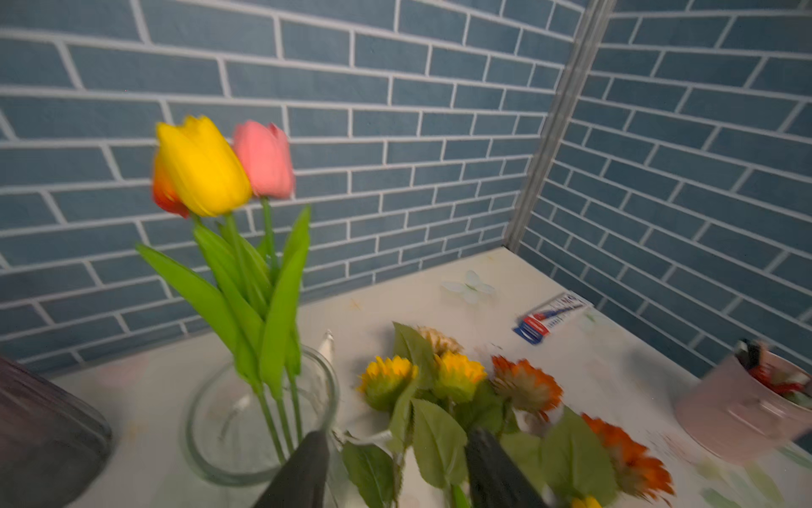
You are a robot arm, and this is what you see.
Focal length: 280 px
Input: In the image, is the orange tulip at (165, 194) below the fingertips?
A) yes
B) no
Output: B) no
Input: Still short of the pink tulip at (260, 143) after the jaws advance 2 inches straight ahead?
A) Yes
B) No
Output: A) Yes
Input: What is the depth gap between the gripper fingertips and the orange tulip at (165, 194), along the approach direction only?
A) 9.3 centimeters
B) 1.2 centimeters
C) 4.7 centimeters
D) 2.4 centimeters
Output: A) 9.3 centimeters
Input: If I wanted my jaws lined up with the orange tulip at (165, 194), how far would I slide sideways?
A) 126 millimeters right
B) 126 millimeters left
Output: B) 126 millimeters left
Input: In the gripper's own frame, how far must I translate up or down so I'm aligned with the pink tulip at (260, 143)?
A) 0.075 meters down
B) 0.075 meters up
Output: B) 0.075 meters up
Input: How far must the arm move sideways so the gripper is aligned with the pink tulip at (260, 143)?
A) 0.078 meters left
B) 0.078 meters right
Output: A) 0.078 meters left
